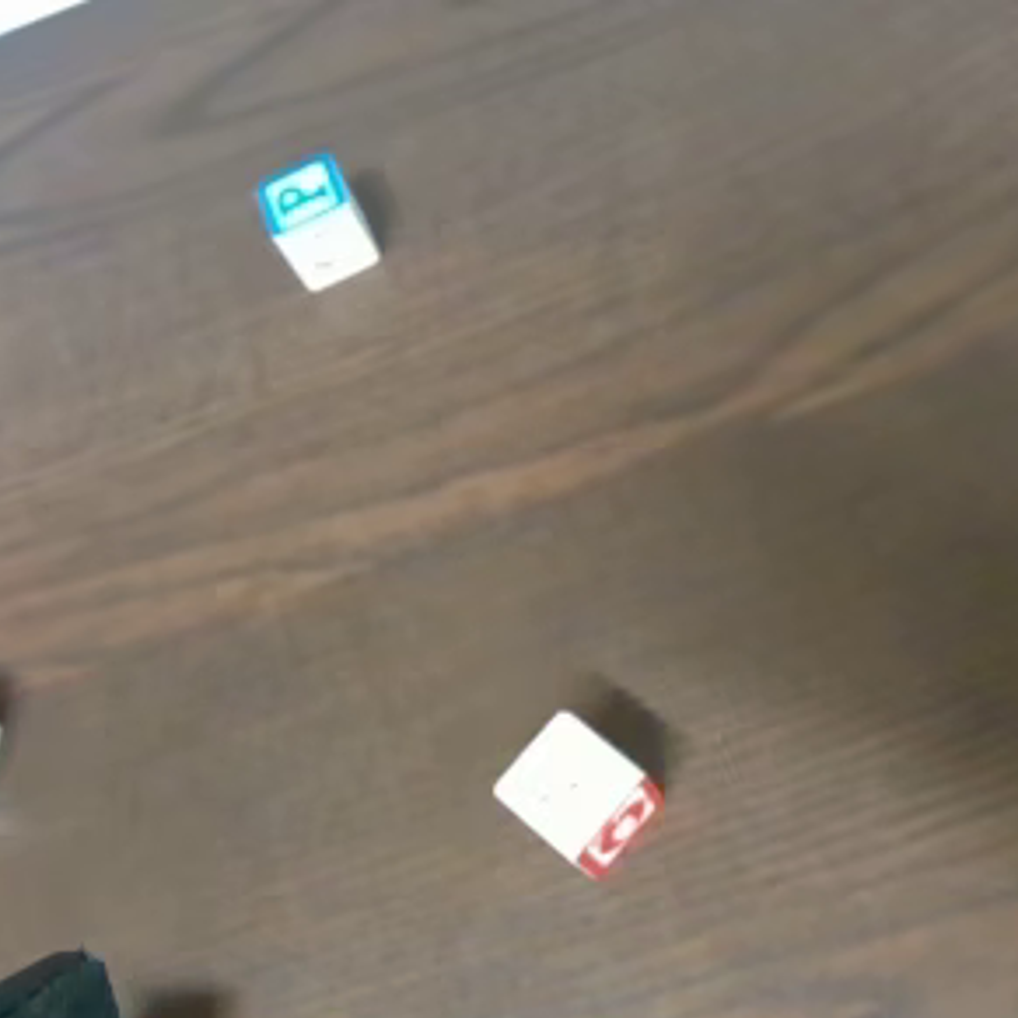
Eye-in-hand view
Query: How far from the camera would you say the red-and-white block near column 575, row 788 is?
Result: The depth is 30.0 centimetres.
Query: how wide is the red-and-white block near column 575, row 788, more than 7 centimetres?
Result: no
